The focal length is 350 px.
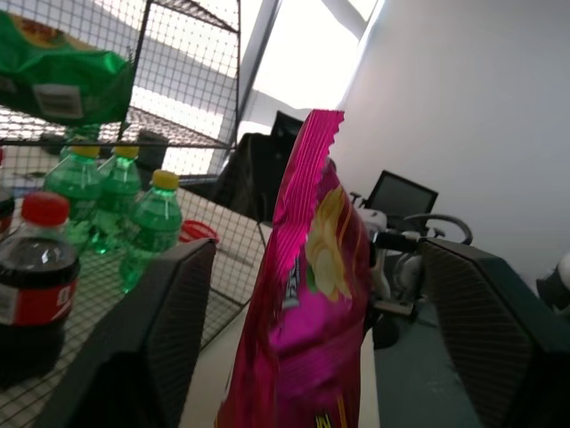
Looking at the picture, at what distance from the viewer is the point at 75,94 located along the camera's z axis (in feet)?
0.654

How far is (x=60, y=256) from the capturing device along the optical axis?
0.268 meters

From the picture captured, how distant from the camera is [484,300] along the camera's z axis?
7.1cm

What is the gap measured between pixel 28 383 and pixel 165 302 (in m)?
0.316

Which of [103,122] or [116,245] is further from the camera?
[116,245]

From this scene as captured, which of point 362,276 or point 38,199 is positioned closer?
point 362,276

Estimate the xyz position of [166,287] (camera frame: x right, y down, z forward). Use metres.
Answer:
(-0.023, 0.014, 0.069)

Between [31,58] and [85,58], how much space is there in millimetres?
25

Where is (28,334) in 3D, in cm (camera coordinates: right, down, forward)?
(-19.5, 9.2, 26.3)

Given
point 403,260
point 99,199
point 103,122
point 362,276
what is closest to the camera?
point 362,276

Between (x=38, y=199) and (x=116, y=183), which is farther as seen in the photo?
(x=116, y=183)

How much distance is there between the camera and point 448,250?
0.294 feet

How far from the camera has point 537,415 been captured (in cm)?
6.2

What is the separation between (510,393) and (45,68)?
0.234m

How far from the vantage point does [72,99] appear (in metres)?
0.202

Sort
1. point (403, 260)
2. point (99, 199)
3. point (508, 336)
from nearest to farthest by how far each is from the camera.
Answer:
point (508, 336)
point (403, 260)
point (99, 199)

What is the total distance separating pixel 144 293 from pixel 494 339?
0.225ft

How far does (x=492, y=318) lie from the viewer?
0.223 feet

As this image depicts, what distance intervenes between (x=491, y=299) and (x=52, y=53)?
8.82 inches

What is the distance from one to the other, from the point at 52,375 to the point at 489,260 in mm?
357

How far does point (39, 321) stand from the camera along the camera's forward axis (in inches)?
10.34

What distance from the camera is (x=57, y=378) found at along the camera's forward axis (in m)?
0.299

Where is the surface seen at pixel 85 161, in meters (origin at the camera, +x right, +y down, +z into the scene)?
(-0.232, -0.061, 0.405)
